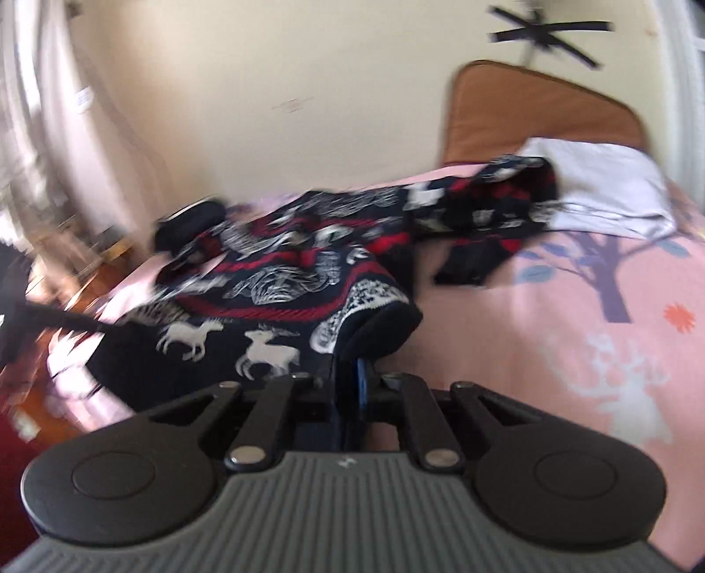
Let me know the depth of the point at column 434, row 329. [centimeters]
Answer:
26.7 centimeters from the camera.
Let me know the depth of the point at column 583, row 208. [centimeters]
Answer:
28.0 centimeters from the camera.
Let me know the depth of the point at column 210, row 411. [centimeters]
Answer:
7.3 centimeters from the camera.
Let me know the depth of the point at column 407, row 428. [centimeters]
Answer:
7.1 centimeters from the camera.
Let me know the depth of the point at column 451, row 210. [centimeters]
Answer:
33.6 centimeters from the camera.
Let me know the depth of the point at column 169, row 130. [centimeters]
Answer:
71.8 centimeters from the camera.
